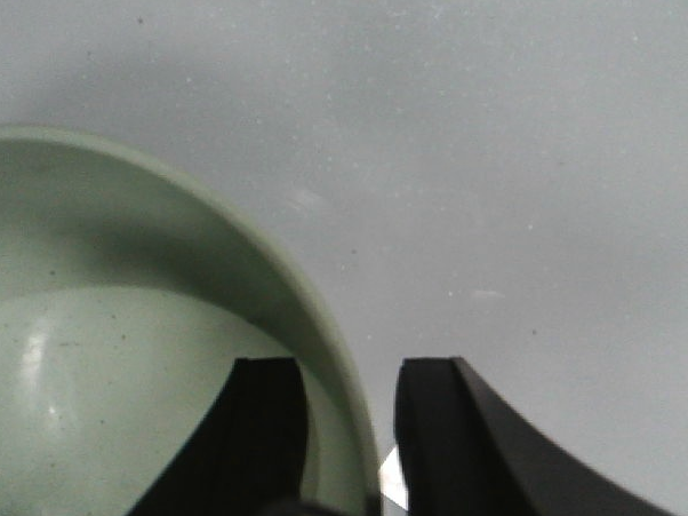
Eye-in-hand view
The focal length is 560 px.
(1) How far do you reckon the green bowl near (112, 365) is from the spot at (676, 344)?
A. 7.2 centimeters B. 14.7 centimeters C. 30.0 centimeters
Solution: B
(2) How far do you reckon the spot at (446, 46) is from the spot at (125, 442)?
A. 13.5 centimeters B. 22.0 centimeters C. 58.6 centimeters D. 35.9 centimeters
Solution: A
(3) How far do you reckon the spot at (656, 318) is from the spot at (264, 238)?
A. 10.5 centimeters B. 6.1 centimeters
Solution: A
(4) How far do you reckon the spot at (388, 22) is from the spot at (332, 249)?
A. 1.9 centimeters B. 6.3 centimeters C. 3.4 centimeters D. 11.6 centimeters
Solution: B
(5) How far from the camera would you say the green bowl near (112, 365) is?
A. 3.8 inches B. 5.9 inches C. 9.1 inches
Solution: B
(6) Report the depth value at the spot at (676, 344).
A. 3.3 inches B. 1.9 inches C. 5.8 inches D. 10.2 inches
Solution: C
